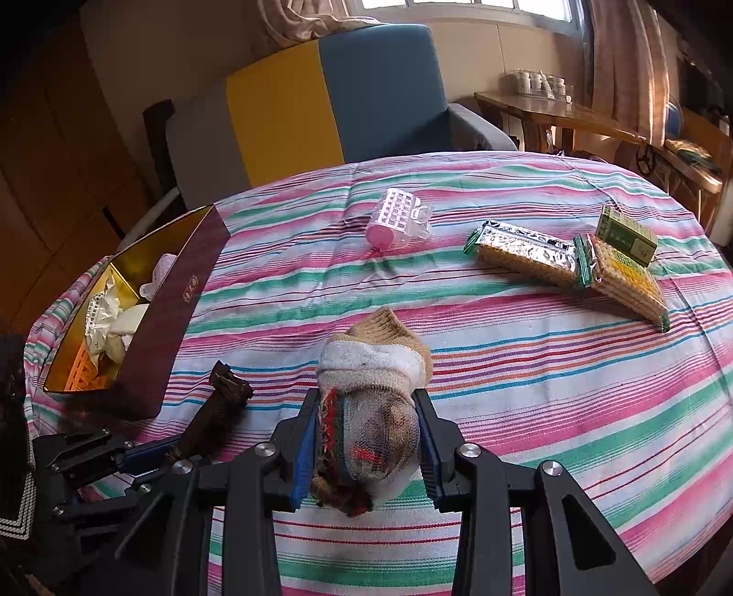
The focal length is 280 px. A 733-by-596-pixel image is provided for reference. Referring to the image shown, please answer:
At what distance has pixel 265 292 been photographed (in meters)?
0.245

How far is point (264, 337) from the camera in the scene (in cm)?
21.0

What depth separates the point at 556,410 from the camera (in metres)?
0.126

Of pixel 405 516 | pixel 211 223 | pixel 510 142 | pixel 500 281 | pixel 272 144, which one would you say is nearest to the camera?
pixel 405 516

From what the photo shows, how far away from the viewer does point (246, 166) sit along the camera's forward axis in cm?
87.2

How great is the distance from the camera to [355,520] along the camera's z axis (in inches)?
4.54

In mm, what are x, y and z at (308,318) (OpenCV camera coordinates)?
(-44, -3, 213)

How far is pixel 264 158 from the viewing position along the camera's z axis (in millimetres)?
850

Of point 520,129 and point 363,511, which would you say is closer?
point 363,511

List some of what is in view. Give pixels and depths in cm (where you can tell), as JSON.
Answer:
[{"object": "blue-and-yellow armchair", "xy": [330, 96], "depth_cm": 69.3}, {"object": "box wall", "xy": [183, 298], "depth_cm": 23.9}, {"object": "small green box", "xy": [626, 234]}, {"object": "pink hair roller", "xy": [394, 220], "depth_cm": 23.2}, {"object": "rolled beige-and-white sock", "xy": [374, 367], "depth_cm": 10.4}]

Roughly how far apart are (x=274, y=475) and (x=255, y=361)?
0.139m

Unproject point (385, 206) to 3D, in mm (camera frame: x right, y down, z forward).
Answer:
(18, -105, 242)

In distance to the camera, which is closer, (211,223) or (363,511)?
(363,511)

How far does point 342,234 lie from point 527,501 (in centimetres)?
27.0

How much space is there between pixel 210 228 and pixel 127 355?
199 millimetres

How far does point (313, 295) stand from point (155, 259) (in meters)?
0.337

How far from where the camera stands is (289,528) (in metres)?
0.116

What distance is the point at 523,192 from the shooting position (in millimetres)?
272
